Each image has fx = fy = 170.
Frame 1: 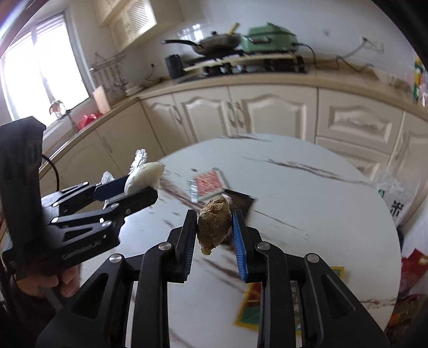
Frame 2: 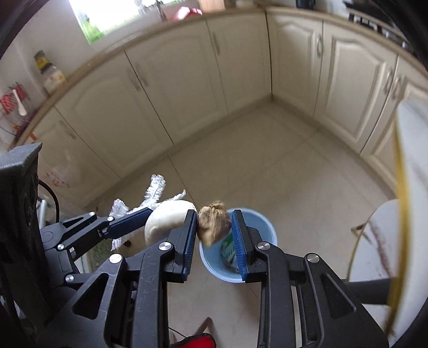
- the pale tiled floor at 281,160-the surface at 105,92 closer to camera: The surface at 105,92.
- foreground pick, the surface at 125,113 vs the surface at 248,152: The surface at 125,113.
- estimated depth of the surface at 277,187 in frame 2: 79.1 centimeters.
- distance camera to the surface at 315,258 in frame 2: 6.1 centimeters.
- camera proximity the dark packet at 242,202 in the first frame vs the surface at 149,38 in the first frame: The dark packet at 242,202 in the first frame.
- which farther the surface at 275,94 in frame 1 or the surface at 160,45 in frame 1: The surface at 160,45 in frame 1.
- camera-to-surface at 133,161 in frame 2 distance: 94.9 centimeters.
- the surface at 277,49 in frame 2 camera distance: 78.3 centimeters.
